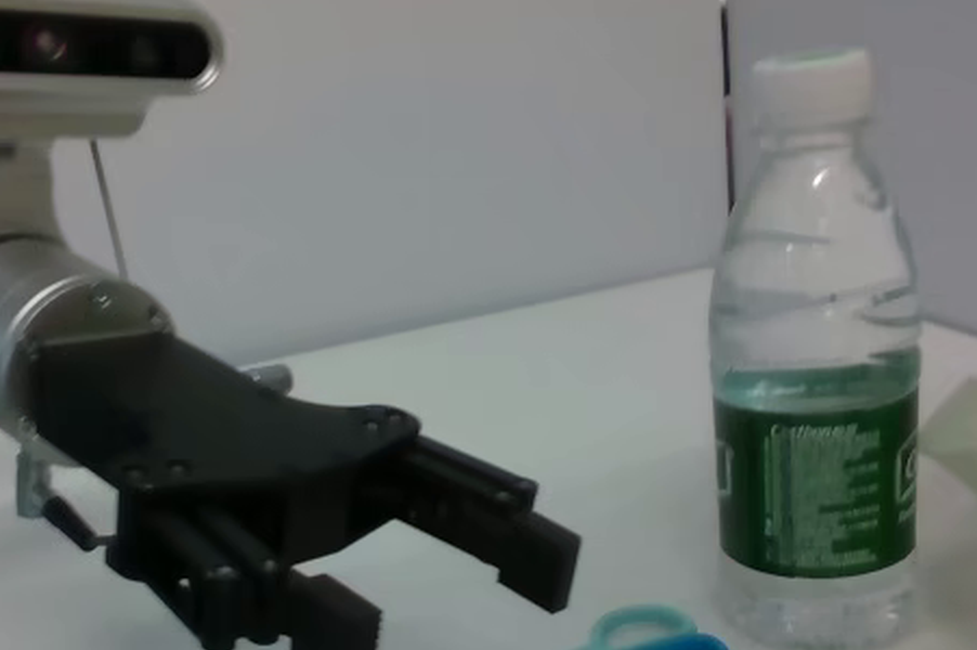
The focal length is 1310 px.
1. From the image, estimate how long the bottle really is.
Around 0.173m
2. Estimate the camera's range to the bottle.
Around 0.370m
